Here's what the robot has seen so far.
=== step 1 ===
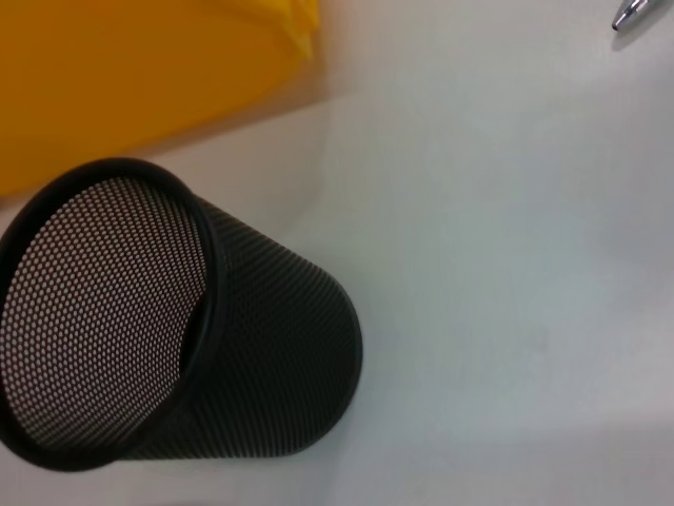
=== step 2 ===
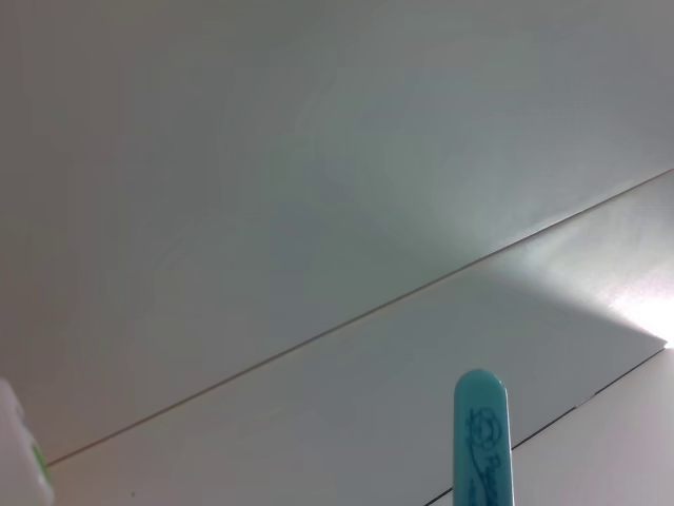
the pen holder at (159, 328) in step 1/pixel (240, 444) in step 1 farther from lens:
pen holder at (159, 328) in step 1
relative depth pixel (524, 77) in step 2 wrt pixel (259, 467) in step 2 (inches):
-4
